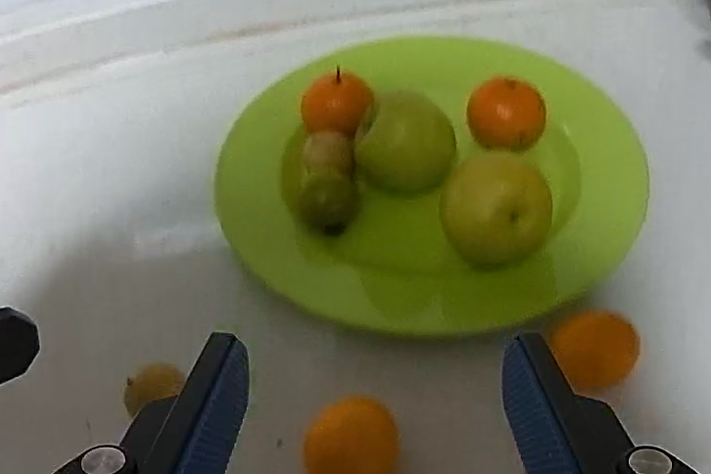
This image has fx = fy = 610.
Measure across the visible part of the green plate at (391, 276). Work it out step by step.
Physical span ≈ 21.4 cm
Opposite edges: (214, 186), (647, 186)
Span in pixels = 647 - 214 = 433 px
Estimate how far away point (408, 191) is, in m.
0.29
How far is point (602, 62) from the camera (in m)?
0.39
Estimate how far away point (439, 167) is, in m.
0.28
